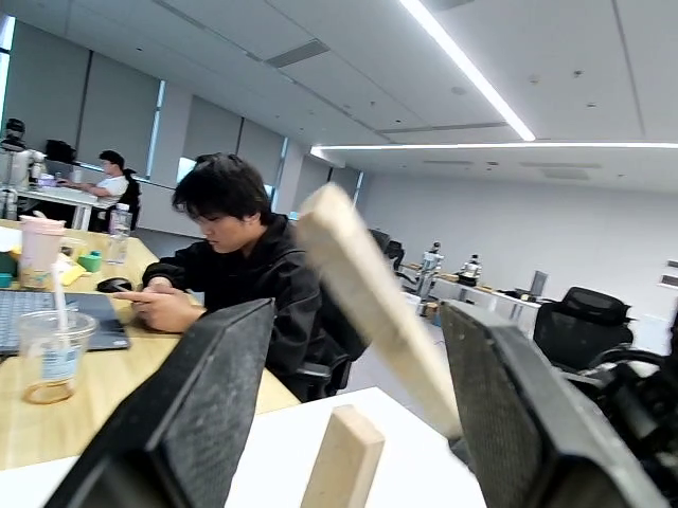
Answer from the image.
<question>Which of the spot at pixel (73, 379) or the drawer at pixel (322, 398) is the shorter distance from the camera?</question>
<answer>Not visible.</answer>
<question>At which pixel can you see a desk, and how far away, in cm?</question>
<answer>(40, 439), 41 cm</answer>
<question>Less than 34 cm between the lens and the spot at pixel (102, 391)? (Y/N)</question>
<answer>N.</answer>
